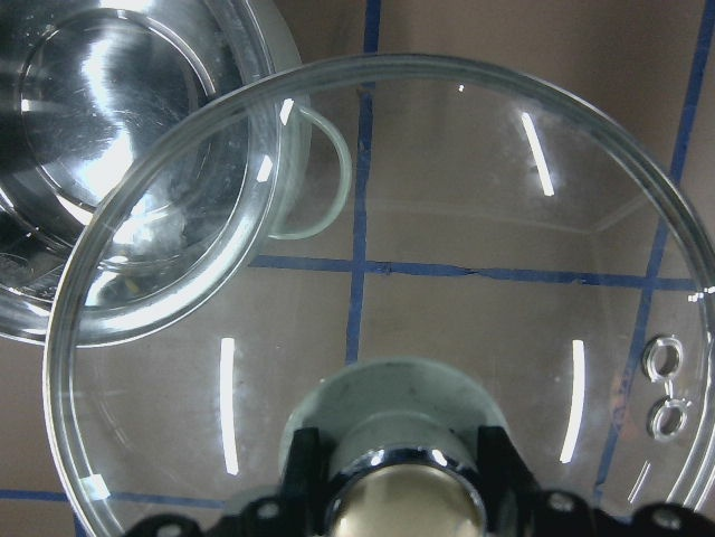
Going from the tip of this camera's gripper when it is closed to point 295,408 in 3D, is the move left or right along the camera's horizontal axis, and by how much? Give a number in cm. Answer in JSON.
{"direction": "left", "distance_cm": 3.1}

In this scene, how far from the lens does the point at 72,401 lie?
0.607 ft

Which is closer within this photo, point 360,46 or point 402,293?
point 360,46

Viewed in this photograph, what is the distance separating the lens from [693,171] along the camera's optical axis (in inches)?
15.59

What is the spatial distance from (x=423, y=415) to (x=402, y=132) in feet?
0.893

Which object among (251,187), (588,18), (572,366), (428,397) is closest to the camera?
(428,397)

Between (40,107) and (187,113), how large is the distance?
9.9 cm

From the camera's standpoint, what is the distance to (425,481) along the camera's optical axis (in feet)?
0.401

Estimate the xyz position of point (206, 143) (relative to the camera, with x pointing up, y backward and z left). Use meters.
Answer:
(0.062, -0.258, 0.076)

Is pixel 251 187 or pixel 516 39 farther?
pixel 516 39

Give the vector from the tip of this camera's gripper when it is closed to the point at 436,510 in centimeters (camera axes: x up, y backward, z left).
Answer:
(0.1, 3.9, -0.6)

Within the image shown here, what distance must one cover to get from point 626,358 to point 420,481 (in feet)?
1.149

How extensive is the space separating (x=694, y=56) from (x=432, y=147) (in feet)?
0.649

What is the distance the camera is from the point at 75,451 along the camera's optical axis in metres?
0.183

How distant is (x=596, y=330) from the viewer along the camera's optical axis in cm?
41.5

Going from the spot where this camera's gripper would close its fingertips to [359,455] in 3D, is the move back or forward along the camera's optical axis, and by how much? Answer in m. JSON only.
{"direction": "back", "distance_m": 0.034}

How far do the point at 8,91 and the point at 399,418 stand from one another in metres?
0.348

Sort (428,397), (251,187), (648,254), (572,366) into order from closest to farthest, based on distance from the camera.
(428,397), (251,187), (648,254), (572,366)

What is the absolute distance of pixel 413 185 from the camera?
0.391 metres

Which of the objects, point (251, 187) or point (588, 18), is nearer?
point (251, 187)

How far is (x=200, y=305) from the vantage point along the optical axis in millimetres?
290

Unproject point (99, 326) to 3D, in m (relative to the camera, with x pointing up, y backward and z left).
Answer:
(-0.032, -0.287, 0.144)

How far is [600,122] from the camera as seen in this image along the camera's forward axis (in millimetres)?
178

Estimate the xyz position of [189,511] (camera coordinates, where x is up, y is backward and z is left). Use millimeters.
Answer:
(-196, -418, 138)

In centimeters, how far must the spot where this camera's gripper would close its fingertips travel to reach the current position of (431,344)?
26.8

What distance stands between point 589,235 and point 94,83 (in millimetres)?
361

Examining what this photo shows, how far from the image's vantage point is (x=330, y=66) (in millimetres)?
177
